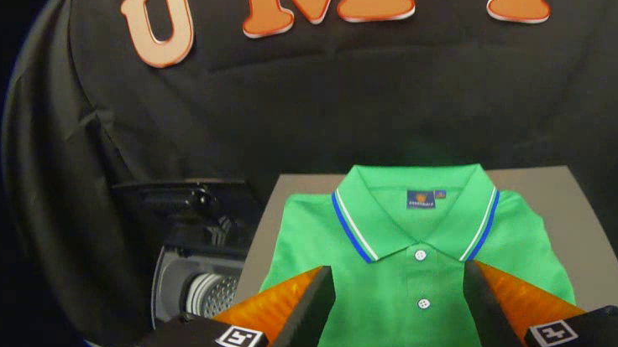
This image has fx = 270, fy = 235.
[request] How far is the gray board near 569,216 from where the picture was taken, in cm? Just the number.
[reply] 20.7
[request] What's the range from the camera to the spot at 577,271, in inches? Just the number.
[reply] 6.2
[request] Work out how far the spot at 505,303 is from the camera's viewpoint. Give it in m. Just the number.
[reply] 0.084
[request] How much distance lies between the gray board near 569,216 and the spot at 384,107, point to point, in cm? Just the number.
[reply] 51.3
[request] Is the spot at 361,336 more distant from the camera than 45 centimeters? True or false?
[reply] False.
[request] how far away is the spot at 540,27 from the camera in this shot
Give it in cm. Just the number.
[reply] 37.5
